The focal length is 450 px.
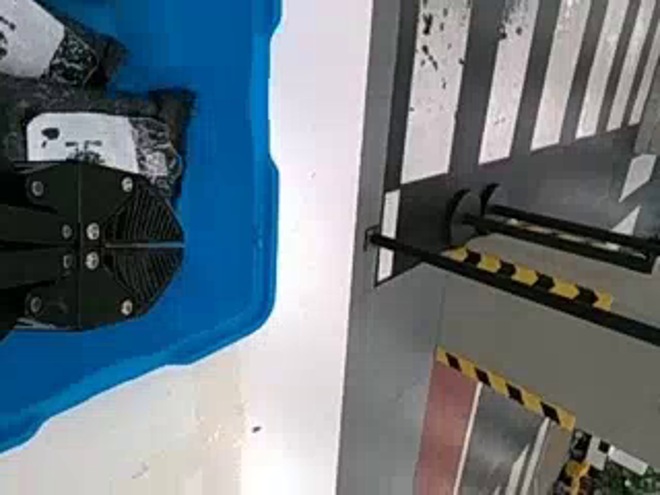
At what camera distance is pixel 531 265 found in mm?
2335

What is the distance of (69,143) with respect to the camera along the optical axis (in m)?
0.202

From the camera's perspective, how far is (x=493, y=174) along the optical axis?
262.8 cm

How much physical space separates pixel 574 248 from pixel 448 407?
1.654m

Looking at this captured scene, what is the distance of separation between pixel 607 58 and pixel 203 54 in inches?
168.52

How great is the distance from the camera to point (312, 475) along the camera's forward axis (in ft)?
1.928

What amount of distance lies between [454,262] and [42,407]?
1.526m

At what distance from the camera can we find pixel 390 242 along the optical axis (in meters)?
1.802

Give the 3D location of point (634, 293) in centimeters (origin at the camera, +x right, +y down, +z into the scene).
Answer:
(142.7, 21.8, 210.2)

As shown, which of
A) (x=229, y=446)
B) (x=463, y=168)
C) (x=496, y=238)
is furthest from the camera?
(x=496, y=238)

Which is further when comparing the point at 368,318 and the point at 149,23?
the point at 368,318

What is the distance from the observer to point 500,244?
2568 mm

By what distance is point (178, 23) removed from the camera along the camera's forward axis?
0.282 metres

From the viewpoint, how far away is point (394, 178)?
189.2 cm

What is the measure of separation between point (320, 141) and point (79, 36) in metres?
0.235

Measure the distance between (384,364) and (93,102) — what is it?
2.248 m

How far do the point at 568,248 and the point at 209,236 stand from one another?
210.2cm

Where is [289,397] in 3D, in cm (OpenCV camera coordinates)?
(-4.5, 16.9, 50.2)

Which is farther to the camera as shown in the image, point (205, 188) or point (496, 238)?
point (496, 238)

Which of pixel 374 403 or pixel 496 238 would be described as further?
pixel 496 238

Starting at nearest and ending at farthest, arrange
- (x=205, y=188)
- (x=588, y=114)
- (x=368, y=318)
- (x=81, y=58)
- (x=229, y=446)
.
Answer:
1. (x=81, y=58)
2. (x=205, y=188)
3. (x=229, y=446)
4. (x=368, y=318)
5. (x=588, y=114)

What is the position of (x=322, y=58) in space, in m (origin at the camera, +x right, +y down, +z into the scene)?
(-0.006, -0.166, 0.390)

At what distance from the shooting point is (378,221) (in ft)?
6.210
